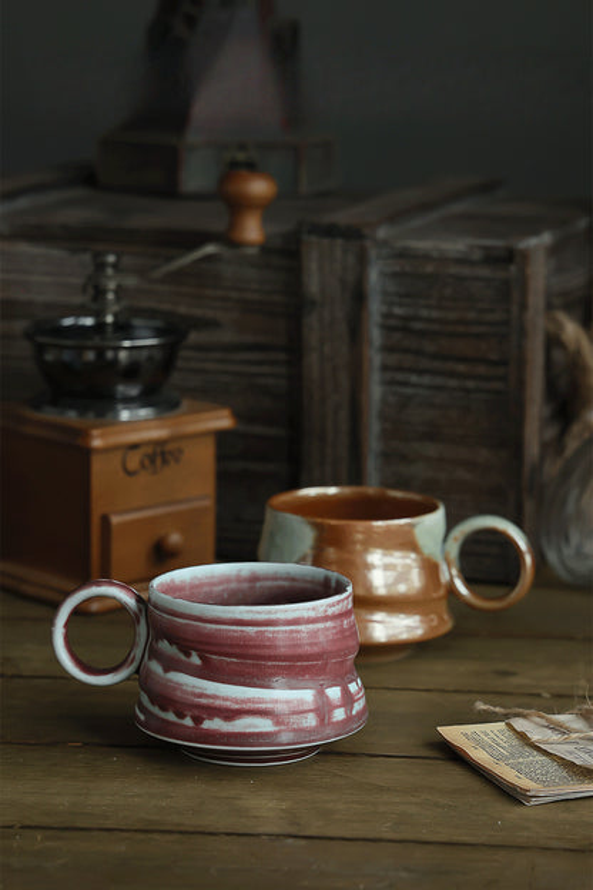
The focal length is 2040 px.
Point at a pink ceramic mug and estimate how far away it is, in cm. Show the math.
Position in the image: (235, 658)
Edge pixels: (53, 632), (358, 678)
Span in pixels = √((358 − 53)² + (678 − 632)²) = 308 px
Real span ≈ 11.9 cm
Depth = focal length × real span ÷ span in pixels = 2040 × 11.9 ÷ 308 = 78.8 cm
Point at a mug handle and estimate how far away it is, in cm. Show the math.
Position in the image: (74, 659)
Edge pixels: (84, 682), (117, 581)
Span in pixels = √((117 − 84)² + (682 − 581)²) = 106 px
Real span ≈ 4.3 cm
Depth = focal length × real span ÷ span in pixels = 2040 × 4.3 ÷ 106 = 82.8 cm
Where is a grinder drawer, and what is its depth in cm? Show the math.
Position in the image: (157, 539)
Edge pixels: (101, 555), (213, 522)
Span in pixels = √((213 − 101)² + (555 − 522)²) = 117 px
Real span ≈ 6.0 cm
Depth = focal length × real span ÷ span in pixels = 2040 × 6.0 ÷ 117 = 104.6 cm
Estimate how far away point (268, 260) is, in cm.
111.3
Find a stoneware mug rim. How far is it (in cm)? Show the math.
Position in the image: (241, 608)
Edge pixels: (148, 594), (351, 586)
Span in pixels = √((351 − 148)² + (594 − 586)²) = 203 px
Real span ≈ 7.8 cm
Depth = focal length × real span ÷ span in pixels = 2040 × 7.8 ÷ 203 = 78.4 cm
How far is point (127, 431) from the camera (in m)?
1.03
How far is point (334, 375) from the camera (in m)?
1.11
